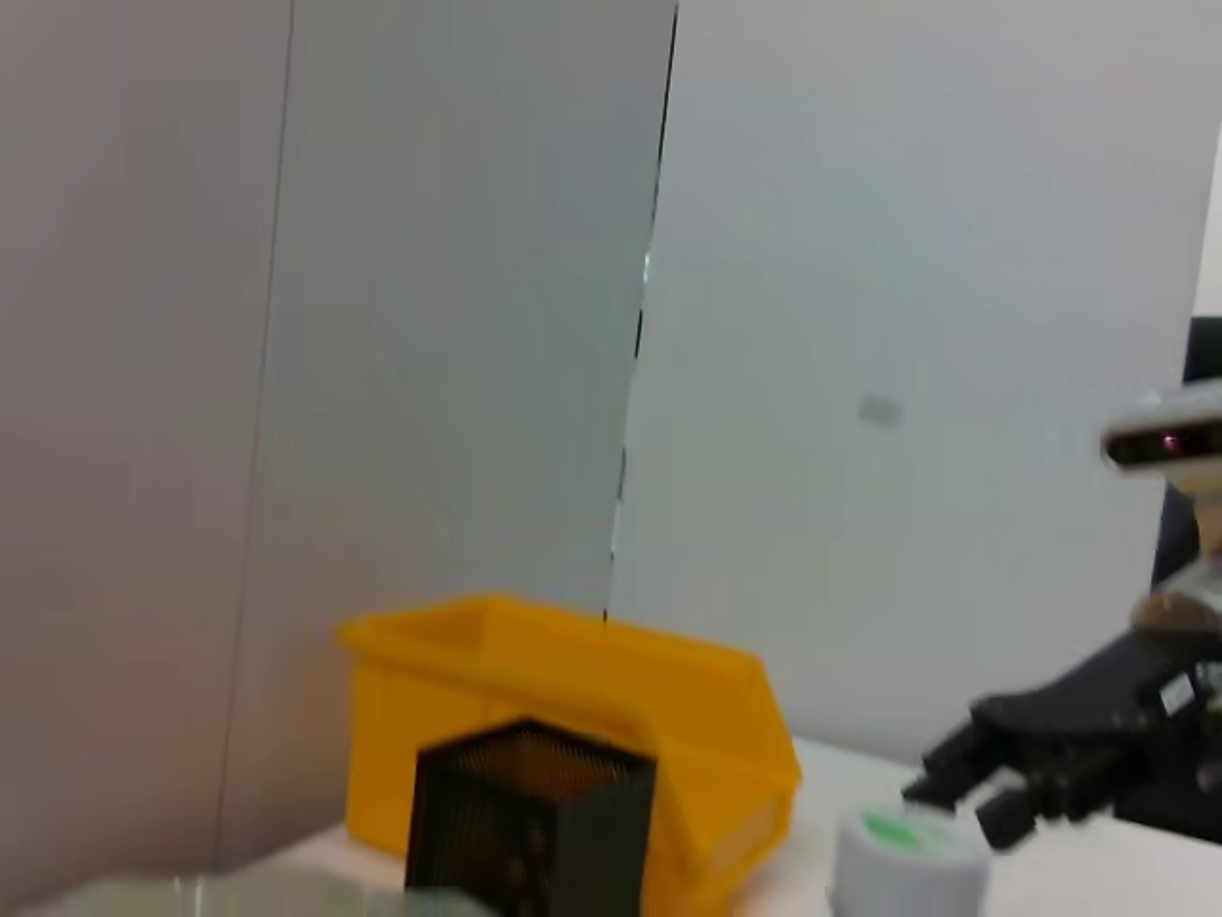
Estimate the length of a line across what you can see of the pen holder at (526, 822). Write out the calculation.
True size ≈ 9.6 cm
Opposite edges: (413, 806), (648, 834)
Apparent size = sqrt((648 - 413)^2 + (834 - 806)^2) = 237 px
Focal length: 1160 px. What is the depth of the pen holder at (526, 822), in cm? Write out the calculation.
Distance from the camera = focal length * true size / apparent size = 1160 * 9.6 / 237 = 47.0 cm
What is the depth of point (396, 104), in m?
0.656
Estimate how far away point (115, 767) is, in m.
0.556
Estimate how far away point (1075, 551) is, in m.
0.847
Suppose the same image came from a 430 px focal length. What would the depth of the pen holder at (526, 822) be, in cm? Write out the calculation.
Distance from the camera = focal length * true size / apparent size = 430 * 9.6 / 237 = 17.4 cm
